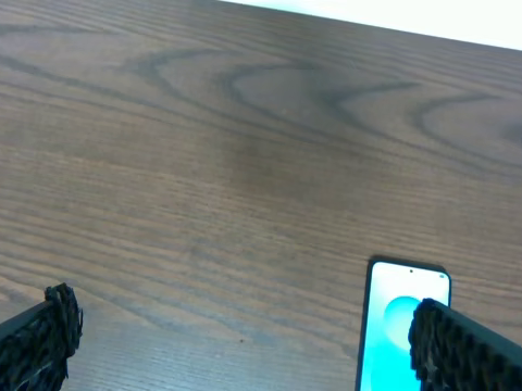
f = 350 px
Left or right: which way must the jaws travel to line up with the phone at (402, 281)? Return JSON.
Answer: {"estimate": "right"}
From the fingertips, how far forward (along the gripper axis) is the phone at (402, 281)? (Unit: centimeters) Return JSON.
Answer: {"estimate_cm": 18.3}
